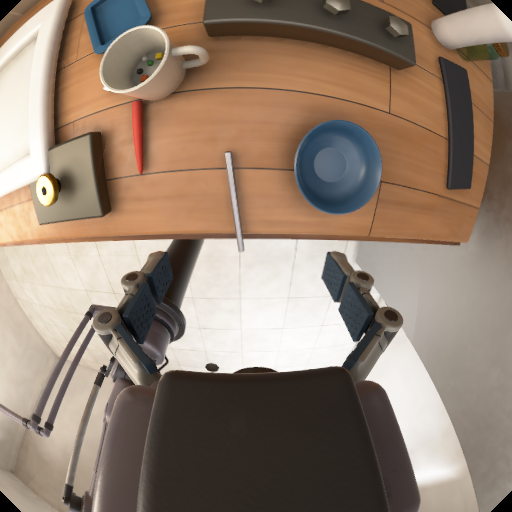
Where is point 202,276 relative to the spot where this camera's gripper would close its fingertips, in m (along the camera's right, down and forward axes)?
(-0.382, 0.143, 1.341)

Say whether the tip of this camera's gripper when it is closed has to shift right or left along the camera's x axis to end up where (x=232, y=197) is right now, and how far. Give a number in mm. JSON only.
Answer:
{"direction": "left", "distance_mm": 28}

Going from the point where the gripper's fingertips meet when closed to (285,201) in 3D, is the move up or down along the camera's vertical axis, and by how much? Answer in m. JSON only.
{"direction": "up", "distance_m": 0.088}

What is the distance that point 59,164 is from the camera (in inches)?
8.27

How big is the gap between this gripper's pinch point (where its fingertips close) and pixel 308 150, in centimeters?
20.3

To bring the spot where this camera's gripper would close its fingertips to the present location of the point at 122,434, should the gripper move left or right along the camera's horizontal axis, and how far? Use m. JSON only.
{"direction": "left", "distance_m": 0.025}

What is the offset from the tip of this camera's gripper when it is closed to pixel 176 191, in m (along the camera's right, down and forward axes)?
(-0.114, -0.103, 0.149)

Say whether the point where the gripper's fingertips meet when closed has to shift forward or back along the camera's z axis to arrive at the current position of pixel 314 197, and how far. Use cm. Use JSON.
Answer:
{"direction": "forward", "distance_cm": 13.5}

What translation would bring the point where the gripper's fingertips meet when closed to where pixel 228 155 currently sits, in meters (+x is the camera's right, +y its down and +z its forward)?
(-0.032, -0.142, 0.120)

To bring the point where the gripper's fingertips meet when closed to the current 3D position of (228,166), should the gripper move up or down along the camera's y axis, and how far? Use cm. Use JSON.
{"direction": "up", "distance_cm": 12.9}

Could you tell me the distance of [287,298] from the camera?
5.329ft

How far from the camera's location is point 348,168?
0.892 feet

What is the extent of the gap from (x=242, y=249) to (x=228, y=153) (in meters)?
0.150

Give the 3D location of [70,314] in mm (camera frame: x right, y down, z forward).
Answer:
(-2185, 689, 1711)

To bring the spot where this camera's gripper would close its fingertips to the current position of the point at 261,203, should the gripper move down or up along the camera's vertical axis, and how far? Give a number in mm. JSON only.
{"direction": "up", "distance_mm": 84}

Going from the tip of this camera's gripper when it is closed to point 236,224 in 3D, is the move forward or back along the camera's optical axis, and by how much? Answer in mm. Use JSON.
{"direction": "forward", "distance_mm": 173}

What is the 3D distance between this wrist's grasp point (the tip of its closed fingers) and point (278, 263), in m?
1.321

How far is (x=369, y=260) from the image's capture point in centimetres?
125.9
